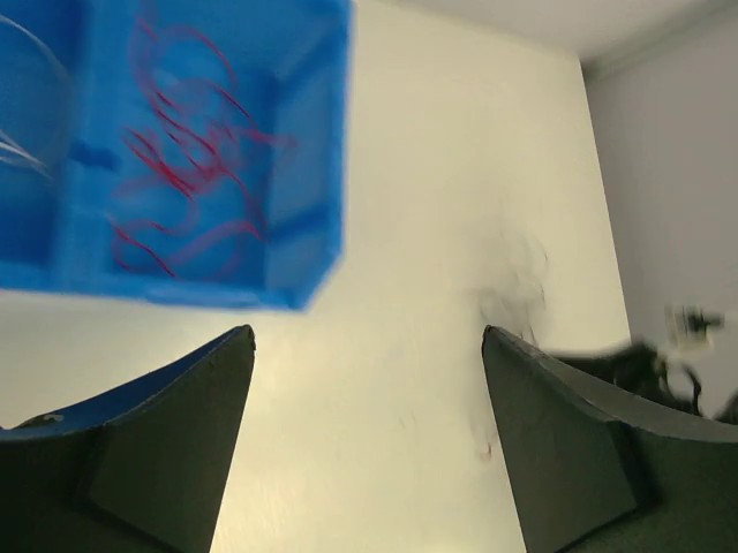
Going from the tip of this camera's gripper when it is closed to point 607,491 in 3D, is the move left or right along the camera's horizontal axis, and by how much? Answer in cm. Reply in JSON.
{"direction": "right", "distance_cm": 4.0}

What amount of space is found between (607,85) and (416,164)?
501 millimetres

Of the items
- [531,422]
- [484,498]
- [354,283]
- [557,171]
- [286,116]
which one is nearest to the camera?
[531,422]

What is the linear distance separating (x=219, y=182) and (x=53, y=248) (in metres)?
0.13

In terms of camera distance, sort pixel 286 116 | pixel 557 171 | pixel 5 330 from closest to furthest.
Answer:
pixel 5 330, pixel 286 116, pixel 557 171

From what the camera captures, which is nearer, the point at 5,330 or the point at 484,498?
the point at 5,330

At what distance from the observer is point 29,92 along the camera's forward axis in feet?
1.00

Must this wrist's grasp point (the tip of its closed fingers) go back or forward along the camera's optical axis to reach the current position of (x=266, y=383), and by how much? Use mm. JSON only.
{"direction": "forward", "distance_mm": 231}

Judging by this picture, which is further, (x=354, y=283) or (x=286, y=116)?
(x=354, y=283)

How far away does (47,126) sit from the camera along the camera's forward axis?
1.013 feet

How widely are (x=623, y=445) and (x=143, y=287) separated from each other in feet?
0.93

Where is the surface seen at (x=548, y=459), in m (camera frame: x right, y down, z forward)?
(0.038, 0.038, 0.097)

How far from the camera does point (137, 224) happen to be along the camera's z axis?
335 millimetres

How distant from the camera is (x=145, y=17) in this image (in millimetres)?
344

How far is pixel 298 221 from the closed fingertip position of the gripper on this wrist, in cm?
22.2

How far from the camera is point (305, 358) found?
40.2 cm

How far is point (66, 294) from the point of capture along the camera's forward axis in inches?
11.98

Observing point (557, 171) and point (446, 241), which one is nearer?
point (446, 241)

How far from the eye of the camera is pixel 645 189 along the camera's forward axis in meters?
0.76

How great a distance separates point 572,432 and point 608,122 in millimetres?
857

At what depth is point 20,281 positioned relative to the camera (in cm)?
25.0

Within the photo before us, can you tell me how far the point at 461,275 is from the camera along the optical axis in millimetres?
528

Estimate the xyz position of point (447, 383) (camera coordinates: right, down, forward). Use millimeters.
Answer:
(84, 109, 498)

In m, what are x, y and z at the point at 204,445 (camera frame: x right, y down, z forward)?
(-0.040, 0.038, 0.107)

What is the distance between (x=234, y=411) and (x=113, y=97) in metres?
0.20

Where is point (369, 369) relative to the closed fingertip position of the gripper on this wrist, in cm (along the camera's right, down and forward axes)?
(0.0, 6.6, 29.1)

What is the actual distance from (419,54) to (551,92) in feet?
0.90
